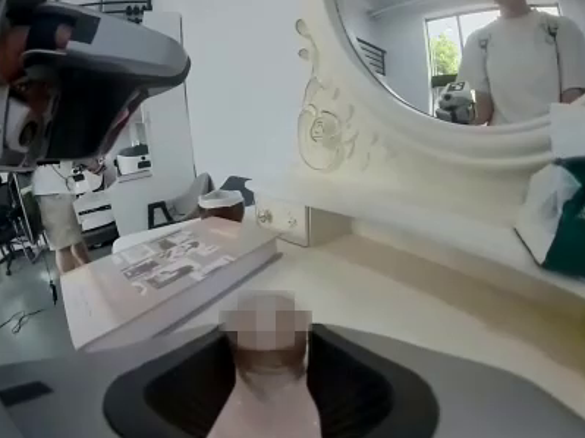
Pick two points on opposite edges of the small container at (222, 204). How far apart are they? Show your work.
True span ≈ 9.2 cm
Edge pixels: (198, 206), (244, 206)
Apparent span = 244 − 198 = 46 px
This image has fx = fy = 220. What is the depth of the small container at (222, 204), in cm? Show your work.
Depth = focal length × true span ÷ apparent span = 220 × 9.2 ÷ 46 = 44.0 cm
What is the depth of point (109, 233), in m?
1.990
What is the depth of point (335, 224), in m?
0.363
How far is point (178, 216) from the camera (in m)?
1.372
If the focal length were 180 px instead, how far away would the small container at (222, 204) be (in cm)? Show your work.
Depth = focal length × true span ÷ apparent span = 180 × 9.2 ÷ 46 = 36.0 cm
